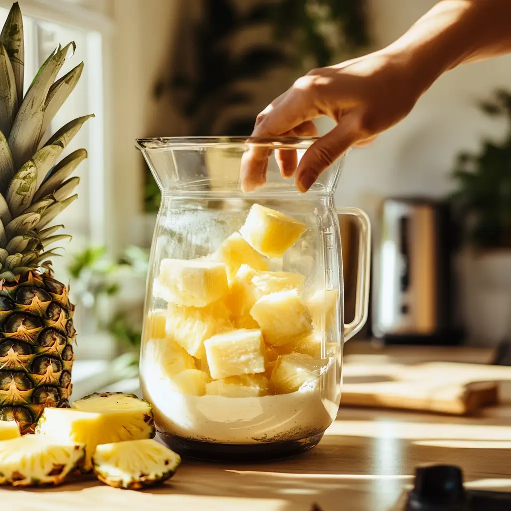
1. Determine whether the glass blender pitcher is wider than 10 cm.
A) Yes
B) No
A) Yes
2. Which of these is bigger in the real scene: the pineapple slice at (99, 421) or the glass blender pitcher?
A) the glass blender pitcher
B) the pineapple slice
A) the glass blender pitcher
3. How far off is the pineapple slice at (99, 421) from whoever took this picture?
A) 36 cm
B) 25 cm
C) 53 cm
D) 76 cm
D) 76 cm
